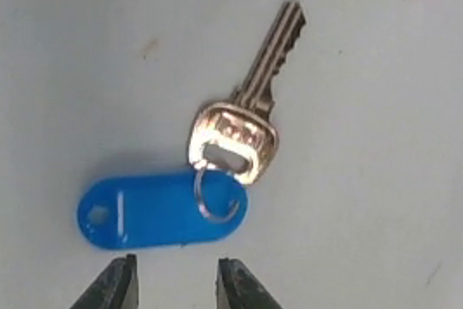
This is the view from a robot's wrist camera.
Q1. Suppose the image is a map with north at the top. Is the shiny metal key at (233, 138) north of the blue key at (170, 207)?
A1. Yes.

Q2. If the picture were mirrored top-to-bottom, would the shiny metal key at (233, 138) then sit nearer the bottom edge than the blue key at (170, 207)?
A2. Yes.

